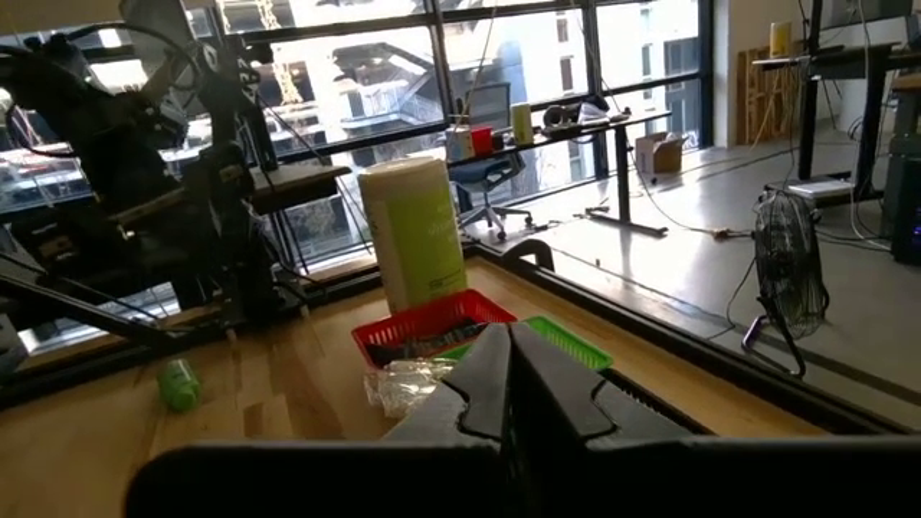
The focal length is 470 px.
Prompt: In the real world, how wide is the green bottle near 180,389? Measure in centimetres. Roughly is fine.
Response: 4 centimetres

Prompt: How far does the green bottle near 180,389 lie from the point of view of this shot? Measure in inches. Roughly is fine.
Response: 20 inches

